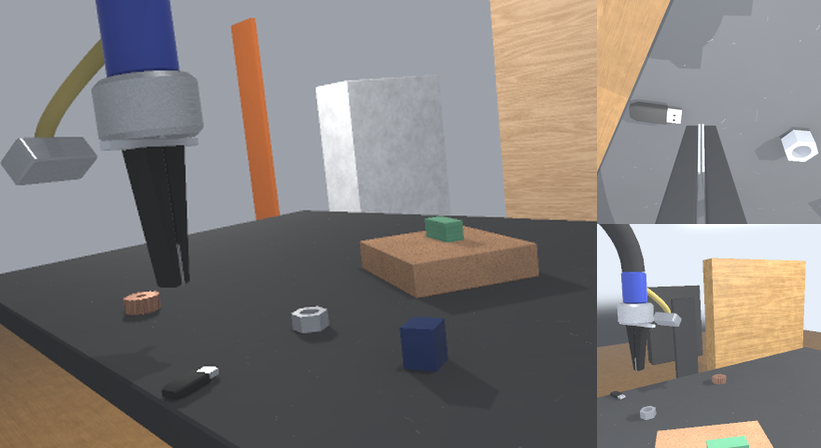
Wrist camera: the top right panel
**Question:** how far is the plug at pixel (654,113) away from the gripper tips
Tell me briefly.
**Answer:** Close to 7.1 cm.

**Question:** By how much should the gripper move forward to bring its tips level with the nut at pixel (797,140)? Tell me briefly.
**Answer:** 4.4 cm from the fingertips.

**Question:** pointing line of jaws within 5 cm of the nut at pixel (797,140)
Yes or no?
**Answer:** no

